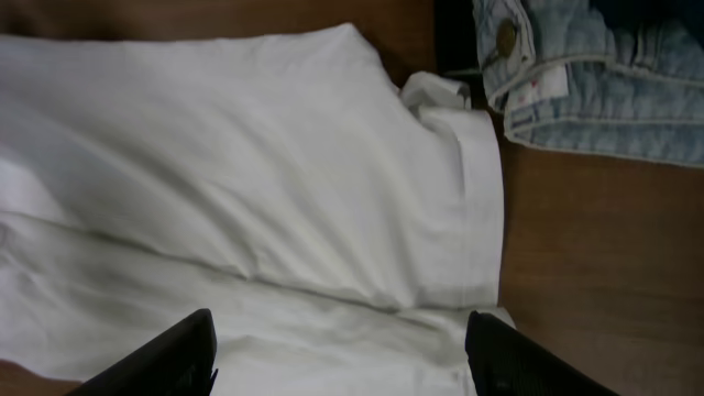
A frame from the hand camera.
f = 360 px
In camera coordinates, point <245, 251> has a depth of 29 cm.
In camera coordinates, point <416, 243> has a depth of 26 cm.
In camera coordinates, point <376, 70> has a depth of 25 cm.
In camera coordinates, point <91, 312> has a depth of 33 cm.
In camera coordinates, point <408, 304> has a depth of 26 cm.
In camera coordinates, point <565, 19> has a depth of 16 cm.
